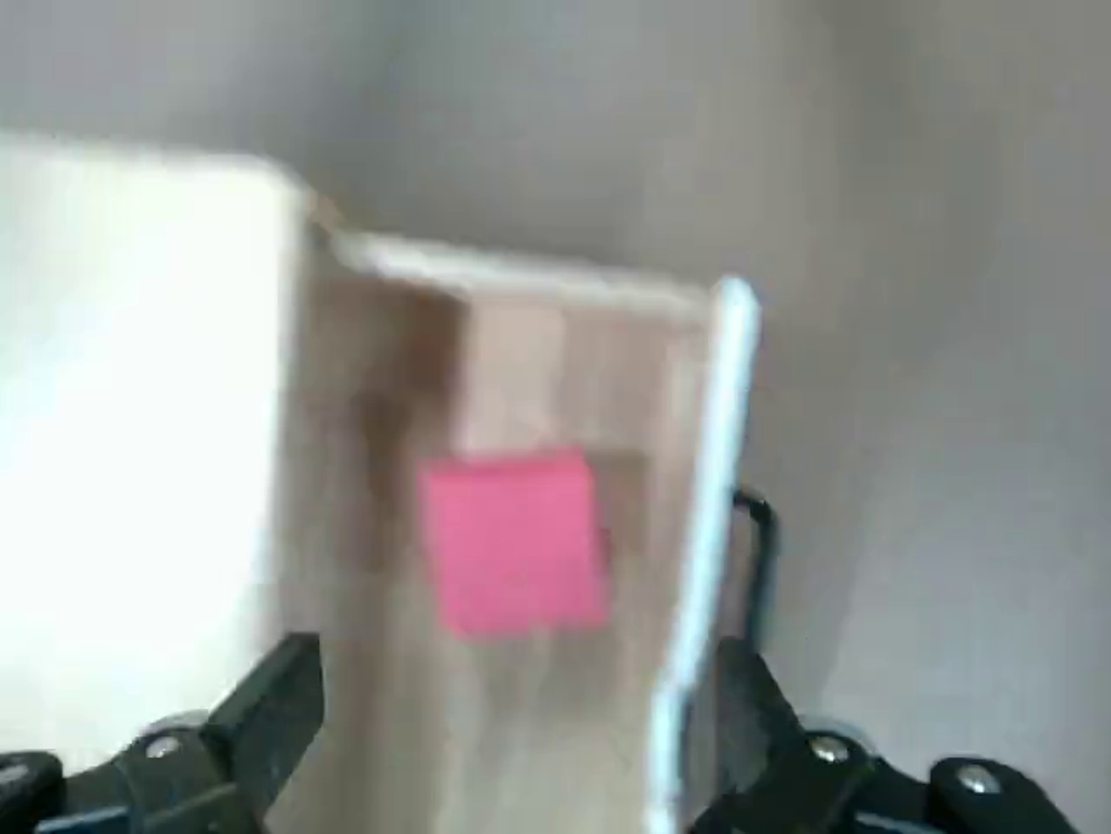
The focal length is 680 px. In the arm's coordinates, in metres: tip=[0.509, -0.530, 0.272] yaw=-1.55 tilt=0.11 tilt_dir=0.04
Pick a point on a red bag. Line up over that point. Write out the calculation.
Red bag: at (518, 539)
Going straight down, the gripper lands at: (542, 550)
Gap right in the image ≈ -0.010 m
Gap up in the image ≈ 0.005 m
Image right, in the arm's axes = (cos(yaw), sin(yaw)) = (cos(-1.55), sin(-1.55)) = (0.021, -1.000)
Image up, in the arm's axes = (-sin(yaw), cos(yaw)) = (1.000, 0.021)
Move = gap right × image right + gap up × image up = -0.010 × (0.021, -1.000) + 0.005 × (1.000, 0.021) = (0.005, 0.010) m
Target = tip + move = (0.509, -0.530) + (0.005, 0.010) = (0.514, -0.520) m
Distance to move = √(0.005² + 0.010²) = 0.011 m
Lined up already (within 0.02 m)? 0.011 < 0.02, so yes
